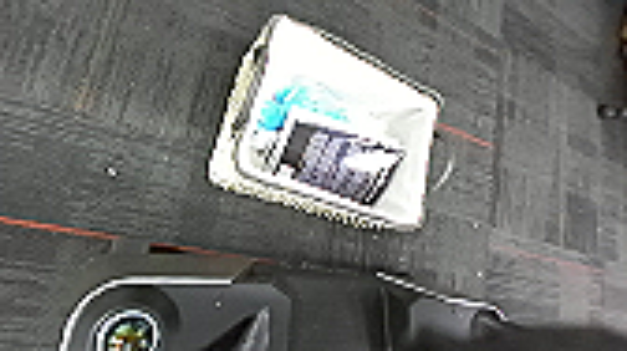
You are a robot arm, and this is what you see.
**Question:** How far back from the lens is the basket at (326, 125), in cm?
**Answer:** Depth: 60.5 centimetres.

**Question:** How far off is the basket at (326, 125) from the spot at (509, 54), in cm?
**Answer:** ~89.6 centimetres

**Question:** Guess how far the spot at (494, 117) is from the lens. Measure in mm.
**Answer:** That's 1056 millimetres.

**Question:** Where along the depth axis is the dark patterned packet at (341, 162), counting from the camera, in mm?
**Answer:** The camera is 653 millimetres from the dark patterned packet at (341, 162).

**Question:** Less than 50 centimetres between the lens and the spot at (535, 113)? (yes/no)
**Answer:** no

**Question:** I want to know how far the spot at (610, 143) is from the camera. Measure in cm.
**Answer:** Roughly 136.0 centimetres.

